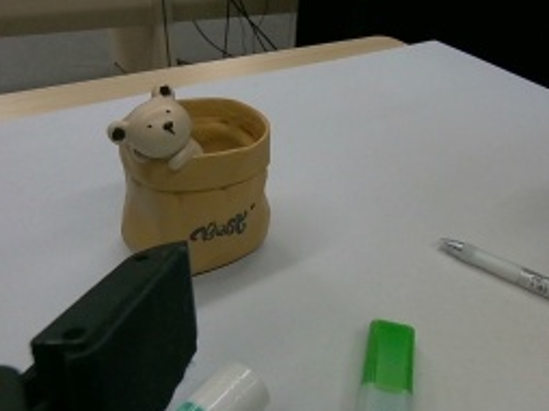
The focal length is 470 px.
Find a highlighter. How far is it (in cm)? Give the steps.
Pixel: (383, 399)
Edge pixels: (357, 404), (409, 407)
Size in the image = sqrt((409 - 357)**2 + (407 - 404)**2) = 52 px
Actual size ~ 2.3 cm
Depth = focal length * actual size / size in the image = 470 * 2.3 / 52 = 20.8 cm
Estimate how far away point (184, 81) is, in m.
0.51
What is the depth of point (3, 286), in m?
0.24
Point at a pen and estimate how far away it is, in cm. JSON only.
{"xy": [476, 258], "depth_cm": 30.3}
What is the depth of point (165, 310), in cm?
8.0
